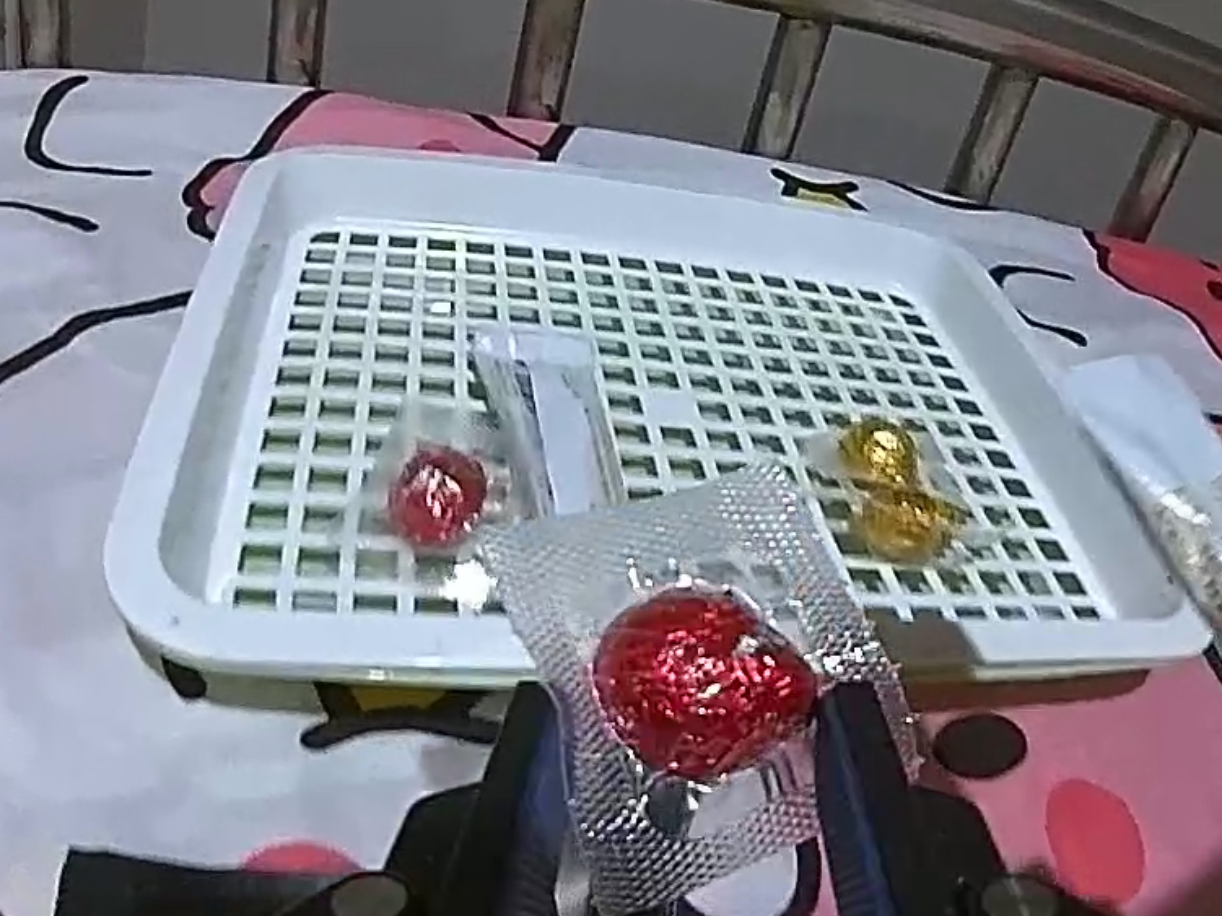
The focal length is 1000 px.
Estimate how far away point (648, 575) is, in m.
0.141
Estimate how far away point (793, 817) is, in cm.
12.9
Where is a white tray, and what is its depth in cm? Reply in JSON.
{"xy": [746, 327], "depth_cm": 39.1}
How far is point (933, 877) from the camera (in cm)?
8.3
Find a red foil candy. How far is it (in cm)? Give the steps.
Location: (700, 687)
Edges: (642, 600), (754, 758)
Size in the image = √((754 − 642)² + (758 − 600)²) = 194 px
Physical size ≈ 2.4 cm
Depth = focal length × physical size / size in the image = 1000 × 2.4 / 194 = 12.4 cm
